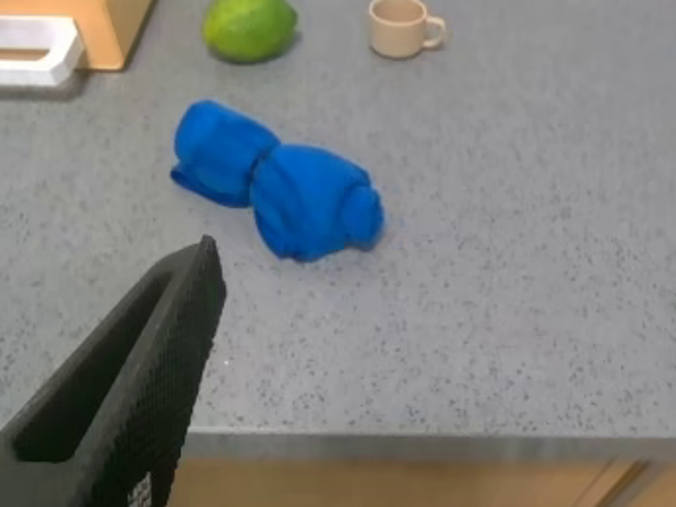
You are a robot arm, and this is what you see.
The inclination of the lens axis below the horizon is 50°.
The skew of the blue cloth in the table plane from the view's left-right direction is 39°.
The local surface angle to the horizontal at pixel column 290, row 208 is 50°.
